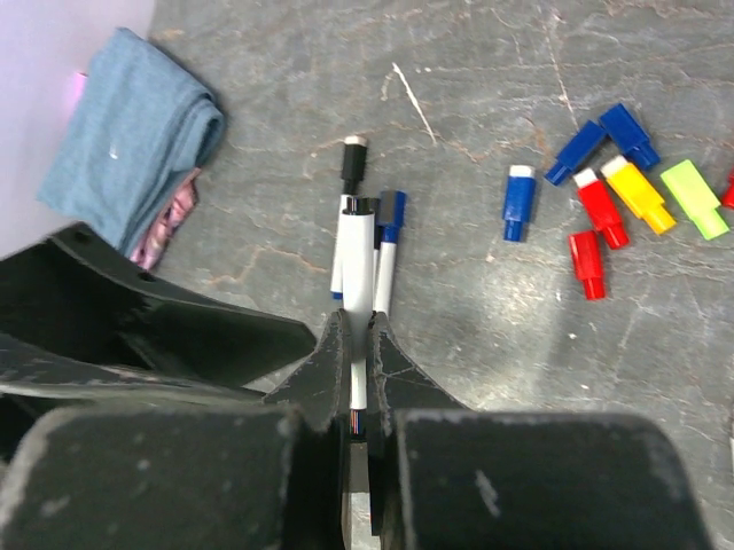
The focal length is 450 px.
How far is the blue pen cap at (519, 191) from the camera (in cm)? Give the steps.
Real size ≈ 4.0 cm
Endpoints: (512, 241), (524, 165)
Size in pixels = √((524 − 512)² + (241 − 165)²) = 77 px
Distance = focal length × real size ÷ size in pixels = 450 × 4.0 ÷ 77 = 23.4 cm
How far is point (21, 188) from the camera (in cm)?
52.5
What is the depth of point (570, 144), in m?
0.221
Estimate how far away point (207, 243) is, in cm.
40.9
